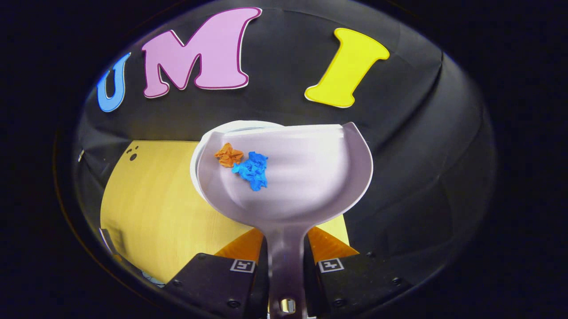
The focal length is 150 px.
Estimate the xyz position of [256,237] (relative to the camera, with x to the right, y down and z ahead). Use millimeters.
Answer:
(-25, 74, 107)

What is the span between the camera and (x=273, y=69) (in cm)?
28.1

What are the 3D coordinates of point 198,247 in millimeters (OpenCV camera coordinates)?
(-250, 275, 284)

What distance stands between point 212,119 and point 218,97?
0.338 ft

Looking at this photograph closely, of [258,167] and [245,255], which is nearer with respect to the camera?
[245,255]

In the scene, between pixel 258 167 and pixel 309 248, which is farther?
pixel 258 167

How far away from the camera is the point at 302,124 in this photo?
0.450 meters

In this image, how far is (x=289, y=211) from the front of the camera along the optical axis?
0.492ft

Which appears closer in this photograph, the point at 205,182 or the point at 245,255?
the point at 245,255

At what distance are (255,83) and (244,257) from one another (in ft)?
1.304

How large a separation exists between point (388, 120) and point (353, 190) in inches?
17.92

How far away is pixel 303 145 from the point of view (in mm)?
186

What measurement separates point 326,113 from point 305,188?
0.335m

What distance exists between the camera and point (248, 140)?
0.197 metres

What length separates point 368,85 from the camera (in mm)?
290

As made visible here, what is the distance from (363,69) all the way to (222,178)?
415 millimetres

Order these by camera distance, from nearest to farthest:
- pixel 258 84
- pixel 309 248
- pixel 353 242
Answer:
pixel 309 248 < pixel 258 84 < pixel 353 242

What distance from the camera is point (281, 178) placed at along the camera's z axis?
0.565ft

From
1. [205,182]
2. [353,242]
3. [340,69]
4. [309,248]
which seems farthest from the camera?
[353,242]

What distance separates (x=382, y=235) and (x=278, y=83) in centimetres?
102.8

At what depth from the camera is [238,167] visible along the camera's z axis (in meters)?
0.179

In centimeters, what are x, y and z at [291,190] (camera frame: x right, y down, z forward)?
(0.8, 3.6, 16.4)

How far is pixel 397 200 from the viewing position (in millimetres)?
546
